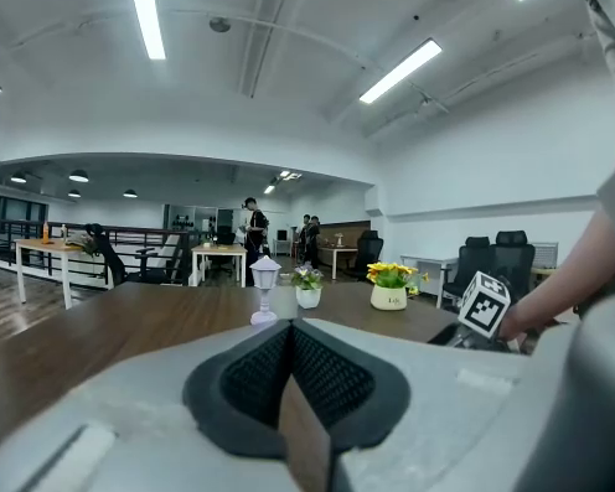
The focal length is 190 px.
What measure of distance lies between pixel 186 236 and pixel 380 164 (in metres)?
3.890

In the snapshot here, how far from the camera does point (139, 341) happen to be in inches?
11.66

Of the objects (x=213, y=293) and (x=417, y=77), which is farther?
(x=417, y=77)

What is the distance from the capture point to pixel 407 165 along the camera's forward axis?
3043 mm

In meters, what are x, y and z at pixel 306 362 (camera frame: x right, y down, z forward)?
(0.001, 0.064, 0.095)

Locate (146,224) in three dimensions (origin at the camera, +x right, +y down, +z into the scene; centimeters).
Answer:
(-413.5, -45.4, 378.8)

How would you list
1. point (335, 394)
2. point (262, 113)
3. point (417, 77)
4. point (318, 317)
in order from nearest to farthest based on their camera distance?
point (335, 394) < point (318, 317) < point (417, 77) < point (262, 113)

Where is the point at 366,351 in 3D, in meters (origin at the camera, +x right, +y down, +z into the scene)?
(0.025, 0.044, 0.073)

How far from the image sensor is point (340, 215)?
4.818m

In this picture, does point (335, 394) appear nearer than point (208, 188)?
Yes

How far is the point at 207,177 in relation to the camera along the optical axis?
4359 mm

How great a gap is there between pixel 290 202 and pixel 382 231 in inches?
113.28

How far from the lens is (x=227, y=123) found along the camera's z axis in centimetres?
240.4

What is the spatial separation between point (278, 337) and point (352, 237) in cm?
448.1

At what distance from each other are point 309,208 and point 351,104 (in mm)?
3264

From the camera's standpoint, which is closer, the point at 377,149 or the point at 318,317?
the point at 318,317

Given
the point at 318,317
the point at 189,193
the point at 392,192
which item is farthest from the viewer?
the point at 189,193

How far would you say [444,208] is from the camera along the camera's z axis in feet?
8.365

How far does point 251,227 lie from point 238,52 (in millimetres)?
2724

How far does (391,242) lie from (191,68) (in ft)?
15.073

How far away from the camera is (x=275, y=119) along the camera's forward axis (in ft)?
8.889

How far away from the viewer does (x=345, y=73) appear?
2081mm

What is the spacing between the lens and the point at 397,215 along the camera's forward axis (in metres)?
3.332
